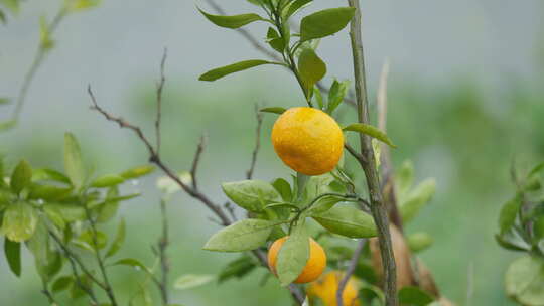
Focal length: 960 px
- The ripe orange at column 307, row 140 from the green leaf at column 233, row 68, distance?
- Roughly 0.067 m in a straight line.
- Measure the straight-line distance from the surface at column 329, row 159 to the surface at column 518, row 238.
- The distance is about 0.369 m.
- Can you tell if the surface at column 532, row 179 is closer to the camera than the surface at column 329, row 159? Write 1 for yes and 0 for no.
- 0
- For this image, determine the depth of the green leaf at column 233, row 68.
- It's roughly 0.606 m from the lens.
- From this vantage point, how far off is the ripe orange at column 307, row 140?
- The ripe orange at column 307, row 140 sits about 0.590 m away.
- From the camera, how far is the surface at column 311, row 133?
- It's about 0.588 m away.
